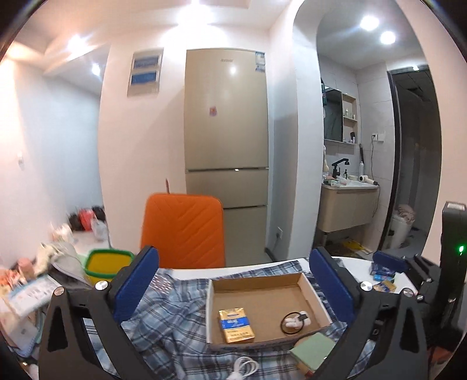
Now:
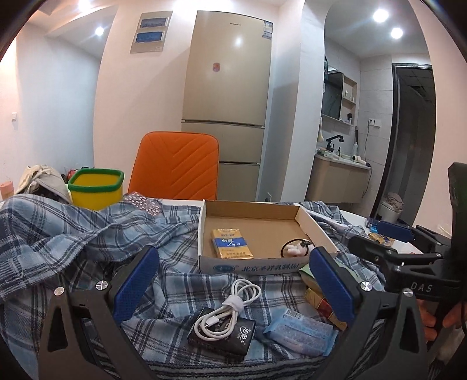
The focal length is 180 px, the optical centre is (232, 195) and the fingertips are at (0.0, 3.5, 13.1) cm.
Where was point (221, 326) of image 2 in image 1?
out of view
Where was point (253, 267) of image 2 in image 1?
[253, 346]
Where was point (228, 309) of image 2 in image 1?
out of view
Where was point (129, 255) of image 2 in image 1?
[152, 343]
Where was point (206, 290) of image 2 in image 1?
[215, 364]
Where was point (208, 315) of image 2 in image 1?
out of view
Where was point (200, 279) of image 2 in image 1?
[210, 359]
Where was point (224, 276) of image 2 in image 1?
[229, 356]
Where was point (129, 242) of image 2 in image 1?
[150, 330]
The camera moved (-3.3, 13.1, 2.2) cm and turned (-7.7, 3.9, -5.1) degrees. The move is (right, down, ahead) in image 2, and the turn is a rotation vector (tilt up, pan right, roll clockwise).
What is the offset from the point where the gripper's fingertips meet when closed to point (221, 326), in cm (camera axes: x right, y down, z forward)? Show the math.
Match in image 1: out of view, so can't triangulate
Estimated depth ≈ 15.1 cm
Right of the camera ≈ -1.2 cm
Down from the camera ≈ 13.8 cm
Offset = (right, down, depth) - fingertips = (-1.2, 13.8, 15.1) - (0.0, 3.5, 13.1) = (-1.2, 10.3, 2.0) cm
Between the fingers? no
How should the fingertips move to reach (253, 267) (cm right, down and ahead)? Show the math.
Match in image 1: (253, 346)
Lens distortion: too large to triangulate
Estimated depth ≈ 24.8 cm
Right of the camera ≈ 3.1 cm
Down from the camera ≈ 10.6 cm
Offset = (right, down, depth) - fingertips = (3.1, 10.6, 24.8) - (0.0, 3.5, 13.1) = (3.1, 7.1, 11.7) cm
Between the fingers? no
